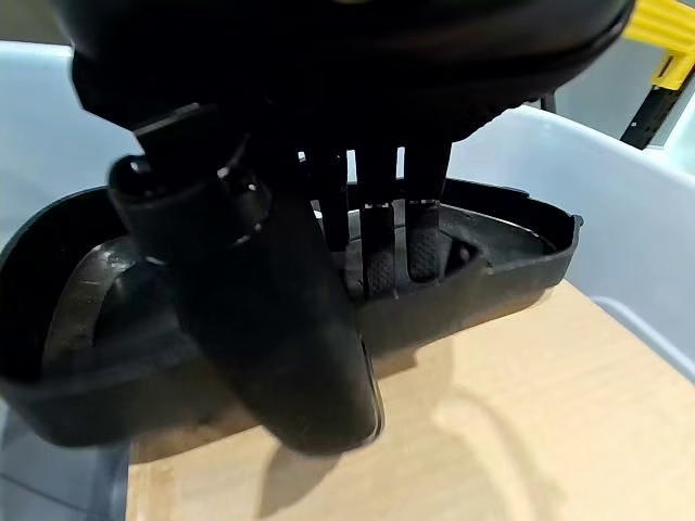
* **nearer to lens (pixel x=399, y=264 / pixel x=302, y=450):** pixel x=302, y=450
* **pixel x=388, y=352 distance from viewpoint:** 0.13 metres
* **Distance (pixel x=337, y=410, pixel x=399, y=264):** 0.07 metres
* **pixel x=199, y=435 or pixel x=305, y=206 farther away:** pixel x=199, y=435
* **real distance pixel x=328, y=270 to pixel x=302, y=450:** 0.05 metres
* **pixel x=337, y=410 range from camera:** 0.08 metres
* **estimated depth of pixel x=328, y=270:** 0.07 metres
